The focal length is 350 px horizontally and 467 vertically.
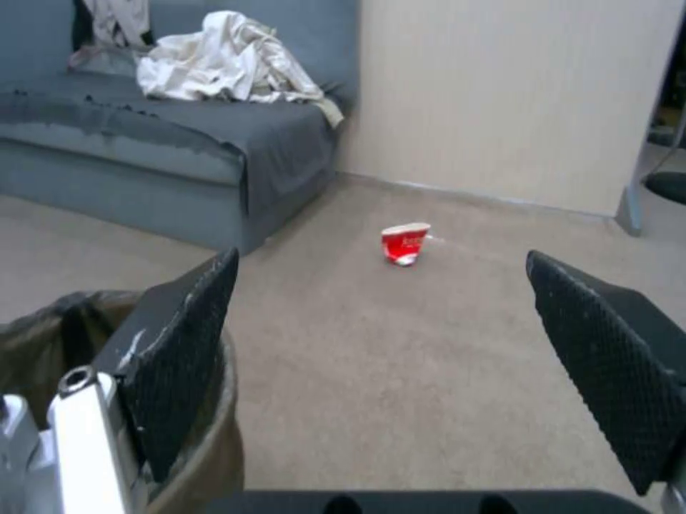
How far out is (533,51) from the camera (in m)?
1.244

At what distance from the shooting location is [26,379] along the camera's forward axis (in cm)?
32.8

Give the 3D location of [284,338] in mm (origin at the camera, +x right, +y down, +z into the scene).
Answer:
(-122, 120, 744)

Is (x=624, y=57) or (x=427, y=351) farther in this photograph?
(x=624, y=57)

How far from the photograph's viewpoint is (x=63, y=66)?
57.74 inches

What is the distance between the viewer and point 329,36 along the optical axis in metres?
1.311

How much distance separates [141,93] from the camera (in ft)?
3.779

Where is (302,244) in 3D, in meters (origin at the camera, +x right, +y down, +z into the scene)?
(-0.119, -0.044, 1.075)

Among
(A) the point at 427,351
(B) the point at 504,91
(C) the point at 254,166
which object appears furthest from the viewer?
(B) the point at 504,91

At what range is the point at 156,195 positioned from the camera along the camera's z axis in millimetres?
1021

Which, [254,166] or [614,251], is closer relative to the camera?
[254,166]

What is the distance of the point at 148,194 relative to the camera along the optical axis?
3.382 feet

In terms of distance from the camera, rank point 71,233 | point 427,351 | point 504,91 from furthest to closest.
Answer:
point 504,91, point 71,233, point 427,351

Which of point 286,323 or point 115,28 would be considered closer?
point 286,323

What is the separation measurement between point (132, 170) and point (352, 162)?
2.856ft

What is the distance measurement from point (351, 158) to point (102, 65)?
3.623 feet

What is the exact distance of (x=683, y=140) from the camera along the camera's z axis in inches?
93.30

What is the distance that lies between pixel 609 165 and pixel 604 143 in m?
0.068

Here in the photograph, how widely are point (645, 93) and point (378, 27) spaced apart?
0.958m

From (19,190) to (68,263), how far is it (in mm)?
539

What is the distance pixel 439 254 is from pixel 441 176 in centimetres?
49.8

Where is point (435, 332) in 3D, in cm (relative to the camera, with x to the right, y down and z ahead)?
(21.2, 11.6, 78.6)

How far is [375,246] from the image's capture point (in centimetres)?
108.9
